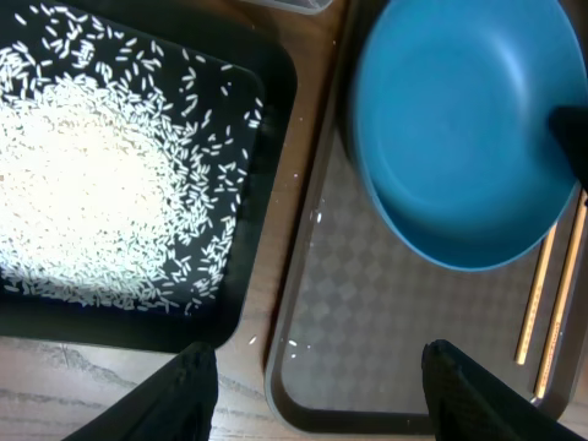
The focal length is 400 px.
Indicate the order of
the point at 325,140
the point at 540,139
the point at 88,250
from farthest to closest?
the point at 540,139
the point at 325,140
the point at 88,250

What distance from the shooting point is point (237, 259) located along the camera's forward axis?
263 mm

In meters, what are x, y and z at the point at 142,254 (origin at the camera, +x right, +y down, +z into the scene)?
(-0.093, 0.021, 0.252)

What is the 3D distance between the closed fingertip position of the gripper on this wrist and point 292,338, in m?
0.197

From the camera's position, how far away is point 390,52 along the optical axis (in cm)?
27.0

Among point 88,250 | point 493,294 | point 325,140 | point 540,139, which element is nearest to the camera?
point 88,250

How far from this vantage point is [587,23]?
13.13 inches

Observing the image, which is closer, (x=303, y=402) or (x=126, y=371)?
(x=126, y=371)

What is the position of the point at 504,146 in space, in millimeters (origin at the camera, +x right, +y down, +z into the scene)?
(169, -60, 310)

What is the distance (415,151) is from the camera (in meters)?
0.289

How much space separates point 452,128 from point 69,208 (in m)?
0.267

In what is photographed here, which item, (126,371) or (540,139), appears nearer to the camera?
(126,371)

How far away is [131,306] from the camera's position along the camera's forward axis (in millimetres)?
253

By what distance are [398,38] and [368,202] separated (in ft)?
0.379

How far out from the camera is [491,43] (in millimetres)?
294

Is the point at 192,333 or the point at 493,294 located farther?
the point at 493,294

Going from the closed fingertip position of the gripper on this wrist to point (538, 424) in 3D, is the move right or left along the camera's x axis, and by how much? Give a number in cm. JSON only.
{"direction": "right", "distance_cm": 3.2}

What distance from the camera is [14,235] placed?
23.2 cm

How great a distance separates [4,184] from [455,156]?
0.295m

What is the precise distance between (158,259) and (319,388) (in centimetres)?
15.1

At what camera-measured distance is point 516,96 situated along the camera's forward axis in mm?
304

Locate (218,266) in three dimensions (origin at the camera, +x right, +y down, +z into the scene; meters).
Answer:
(-0.049, 0.030, 0.266)

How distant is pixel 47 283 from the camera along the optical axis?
0.783ft

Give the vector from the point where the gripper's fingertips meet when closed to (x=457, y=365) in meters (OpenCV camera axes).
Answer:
(0.026, -0.006, -0.022)

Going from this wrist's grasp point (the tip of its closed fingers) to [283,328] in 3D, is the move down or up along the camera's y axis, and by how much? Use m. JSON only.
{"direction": "down", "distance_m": 0.042}

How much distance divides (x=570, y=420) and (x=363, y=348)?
0.256 meters

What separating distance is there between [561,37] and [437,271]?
0.199 m
